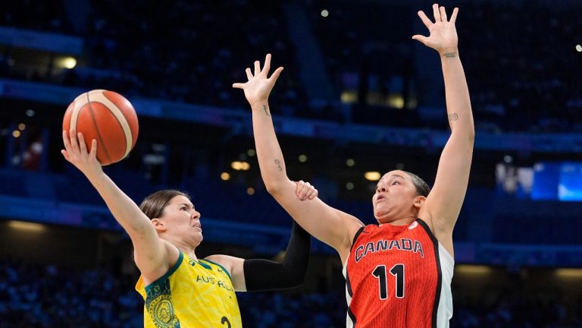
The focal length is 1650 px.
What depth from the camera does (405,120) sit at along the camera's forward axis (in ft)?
186

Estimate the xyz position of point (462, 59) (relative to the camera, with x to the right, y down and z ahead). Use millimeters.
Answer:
(6565, -3985, 63125)

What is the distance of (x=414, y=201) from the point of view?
862 cm

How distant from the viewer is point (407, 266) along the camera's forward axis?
7.91 metres

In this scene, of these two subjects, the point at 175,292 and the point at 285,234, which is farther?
the point at 285,234

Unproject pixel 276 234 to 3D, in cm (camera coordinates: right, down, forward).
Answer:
(-43, 216, 5025)

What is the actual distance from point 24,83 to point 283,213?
363 inches

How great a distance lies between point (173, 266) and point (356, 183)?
5490cm

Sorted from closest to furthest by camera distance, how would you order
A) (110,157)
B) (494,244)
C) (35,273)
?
(110,157) → (35,273) → (494,244)

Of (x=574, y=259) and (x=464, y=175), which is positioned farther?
(x=574, y=259)

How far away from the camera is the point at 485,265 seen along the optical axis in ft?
173

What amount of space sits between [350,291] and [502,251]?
144 feet

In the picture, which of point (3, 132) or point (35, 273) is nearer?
point (35, 273)

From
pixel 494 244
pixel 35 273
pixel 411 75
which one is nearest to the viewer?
pixel 35 273

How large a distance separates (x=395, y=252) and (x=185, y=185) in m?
44.9

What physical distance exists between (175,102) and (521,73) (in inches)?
655

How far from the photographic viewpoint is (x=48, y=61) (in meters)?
57.7

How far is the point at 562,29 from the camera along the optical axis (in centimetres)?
6637

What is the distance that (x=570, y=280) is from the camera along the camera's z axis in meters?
56.8

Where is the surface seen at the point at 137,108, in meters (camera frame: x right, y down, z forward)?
(-4.62, -1.68, 49.72)

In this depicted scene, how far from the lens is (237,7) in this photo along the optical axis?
65.2 meters

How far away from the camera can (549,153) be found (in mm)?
56219

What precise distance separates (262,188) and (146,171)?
16.7 feet
